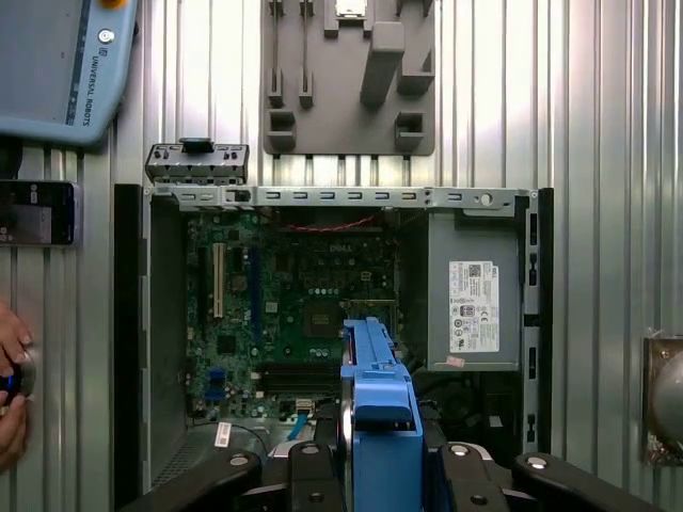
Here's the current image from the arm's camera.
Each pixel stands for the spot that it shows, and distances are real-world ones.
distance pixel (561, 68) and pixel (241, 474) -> 0.594 m
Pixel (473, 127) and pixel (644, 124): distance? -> 0.218 m
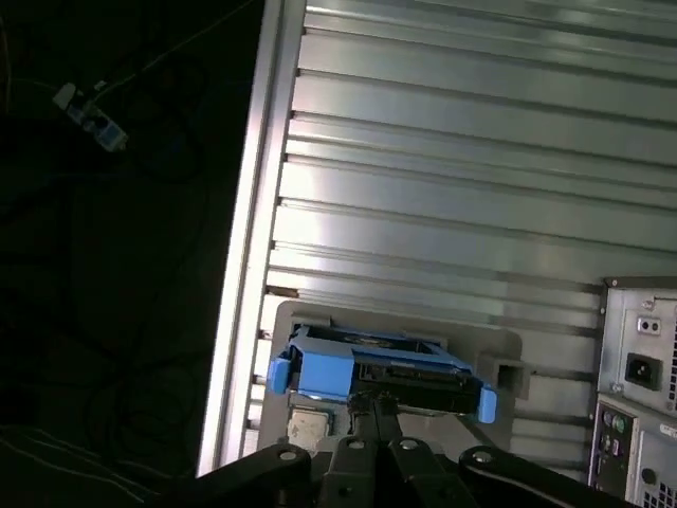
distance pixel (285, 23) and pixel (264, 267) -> 0.224 m
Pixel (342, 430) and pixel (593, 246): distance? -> 0.280 m
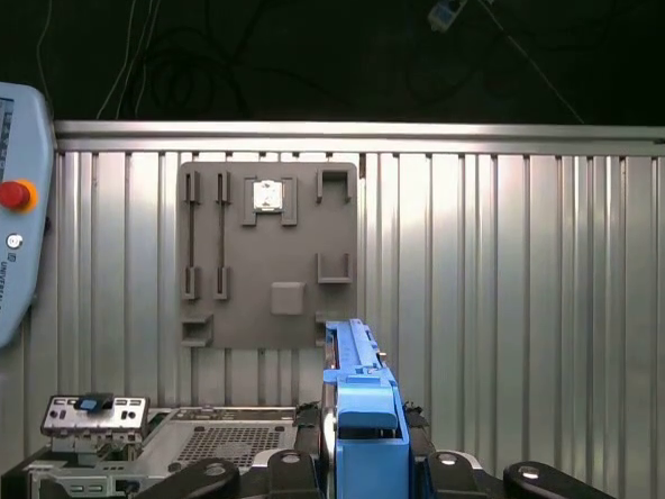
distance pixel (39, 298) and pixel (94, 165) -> 0.170 m
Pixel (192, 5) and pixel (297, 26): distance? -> 0.329 m
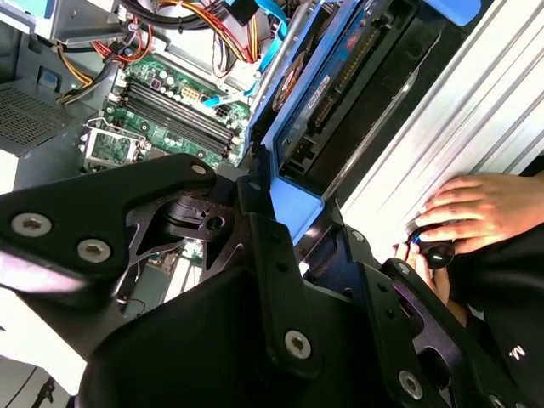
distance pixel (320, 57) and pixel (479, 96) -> 0.357 m
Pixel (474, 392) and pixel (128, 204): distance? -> 0.096 m
